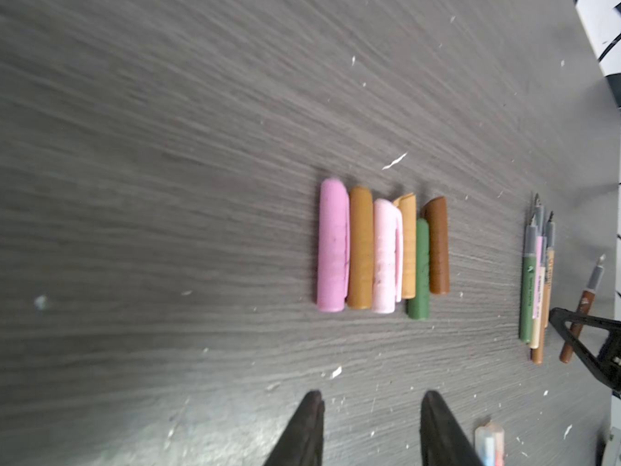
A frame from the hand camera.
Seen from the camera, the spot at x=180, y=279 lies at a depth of 12.5 centimetres.
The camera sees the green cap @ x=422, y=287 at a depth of 17.9 centimetres.
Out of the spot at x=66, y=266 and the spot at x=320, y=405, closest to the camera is the spot at x=320, y=405.
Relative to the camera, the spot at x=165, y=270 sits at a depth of 12.3 centimetres.
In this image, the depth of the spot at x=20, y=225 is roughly 10.6 centimetres.
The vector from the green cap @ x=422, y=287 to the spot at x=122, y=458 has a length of 14.9 centimetres.
